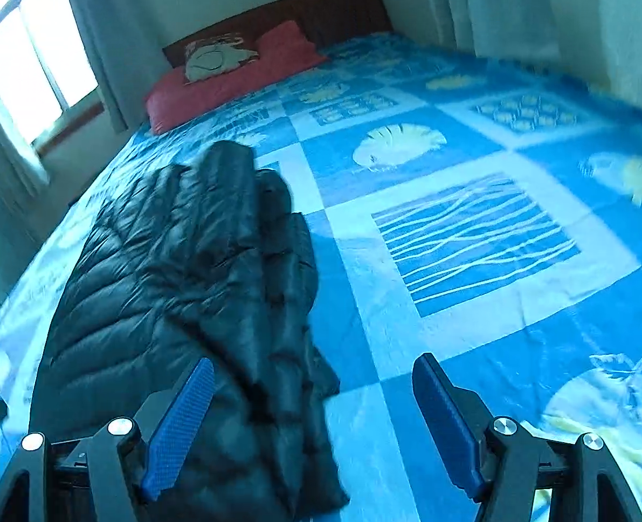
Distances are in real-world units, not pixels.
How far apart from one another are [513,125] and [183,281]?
48.8cm

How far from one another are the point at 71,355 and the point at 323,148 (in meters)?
0.453

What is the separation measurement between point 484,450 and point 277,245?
181 millimetres

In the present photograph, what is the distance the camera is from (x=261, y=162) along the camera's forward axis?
21.64 inches

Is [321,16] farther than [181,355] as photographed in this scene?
Yes

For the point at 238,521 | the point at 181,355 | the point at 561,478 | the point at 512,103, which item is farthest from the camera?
the point at 512,103

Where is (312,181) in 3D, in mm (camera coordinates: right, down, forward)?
(-11, -107, 440)

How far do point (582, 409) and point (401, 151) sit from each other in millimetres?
384

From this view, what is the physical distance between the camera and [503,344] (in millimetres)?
196

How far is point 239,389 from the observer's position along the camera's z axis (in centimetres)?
14.1

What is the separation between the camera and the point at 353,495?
0.483 ft

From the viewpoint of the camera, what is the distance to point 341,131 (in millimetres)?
551

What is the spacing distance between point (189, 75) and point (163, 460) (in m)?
1.552

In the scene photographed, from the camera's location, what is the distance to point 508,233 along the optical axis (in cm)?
26.6

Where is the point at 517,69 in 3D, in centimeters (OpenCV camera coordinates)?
(45.9, -45.3, 58.3)

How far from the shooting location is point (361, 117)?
57.6cm

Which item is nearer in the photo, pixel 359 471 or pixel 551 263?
pixel 359 471

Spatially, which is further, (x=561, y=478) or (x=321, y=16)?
(x=321, y=16)

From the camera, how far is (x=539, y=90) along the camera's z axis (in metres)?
0.487

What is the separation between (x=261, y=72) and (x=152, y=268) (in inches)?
50.15

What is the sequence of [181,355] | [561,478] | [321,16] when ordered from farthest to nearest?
[321,16], [181,355], [561,478]

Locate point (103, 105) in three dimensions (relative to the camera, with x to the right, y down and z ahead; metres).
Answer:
(-1.257, -0.927, 1.485)

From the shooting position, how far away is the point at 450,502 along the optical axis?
129 mm
